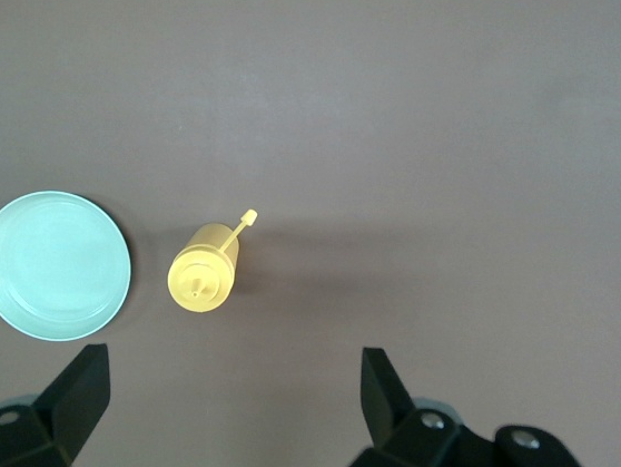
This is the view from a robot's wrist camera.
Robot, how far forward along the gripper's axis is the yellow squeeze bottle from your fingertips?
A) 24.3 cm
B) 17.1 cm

A

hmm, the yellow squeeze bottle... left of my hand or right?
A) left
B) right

A

